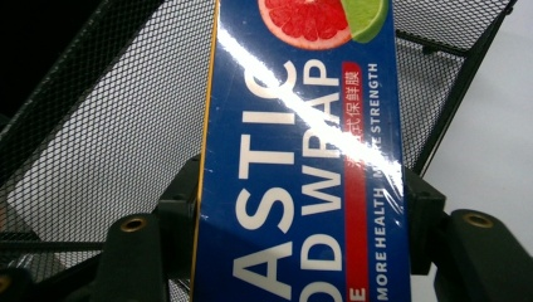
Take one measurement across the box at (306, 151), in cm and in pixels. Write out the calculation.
True size ≈ 5.2 cm
Edges: (201, 151), (401, 151)
Apparent size = 401 − 201 = 200 px
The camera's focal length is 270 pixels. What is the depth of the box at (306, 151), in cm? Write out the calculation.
Distance from the camera = focal length × true size ÷ apparent size = 270 × 5.2 ÷ 200 = 7.0 cm
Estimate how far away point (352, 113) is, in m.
0.072
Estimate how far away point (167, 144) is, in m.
0.291
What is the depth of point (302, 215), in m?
0.066
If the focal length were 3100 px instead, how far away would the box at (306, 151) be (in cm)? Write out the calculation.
Distance from the camera = focal length × true size ÷ apparent size = 3100 × 5.2 ÷ 200 = 80.6 cm
